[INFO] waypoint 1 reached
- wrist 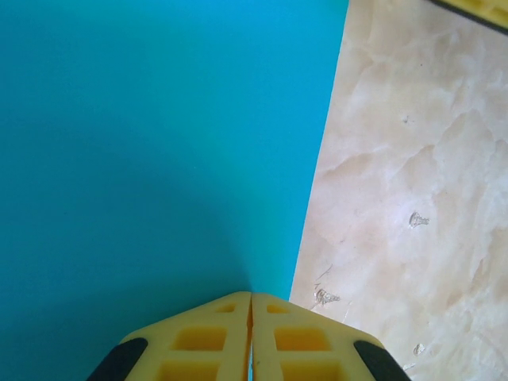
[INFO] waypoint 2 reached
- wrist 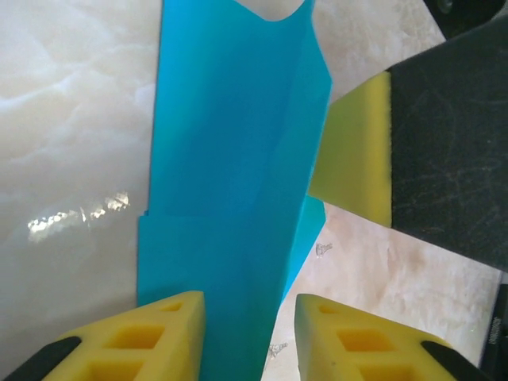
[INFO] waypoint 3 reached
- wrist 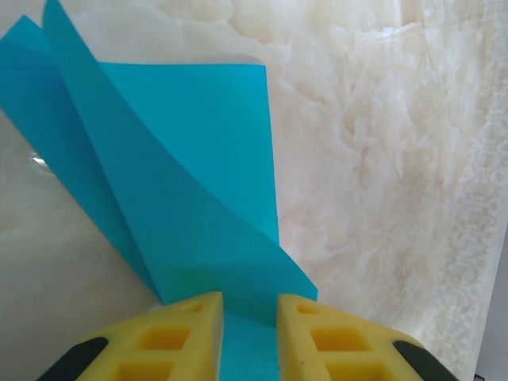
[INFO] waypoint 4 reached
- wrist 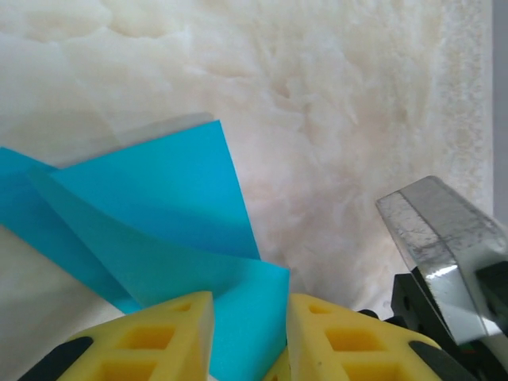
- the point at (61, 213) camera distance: 0.082m
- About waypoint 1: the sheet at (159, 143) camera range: 0.072m
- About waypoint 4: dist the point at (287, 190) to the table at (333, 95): 0.069m
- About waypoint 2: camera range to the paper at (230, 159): 0.122m
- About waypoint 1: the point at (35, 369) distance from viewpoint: 0.069m
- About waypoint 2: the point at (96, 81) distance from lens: 0.092m
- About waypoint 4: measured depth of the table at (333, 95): 0.183m
